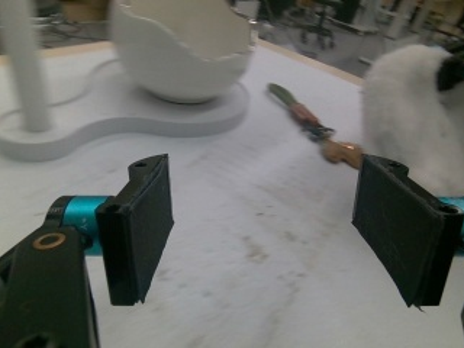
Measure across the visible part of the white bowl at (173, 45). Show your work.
Actual size ≈ 12.3 cm
Opposite edges: (116, 51), (253, 51)
Size in pixels = 253 − 116 = 137 px
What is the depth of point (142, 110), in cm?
28.7
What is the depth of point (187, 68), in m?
0.27
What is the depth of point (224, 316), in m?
0.16
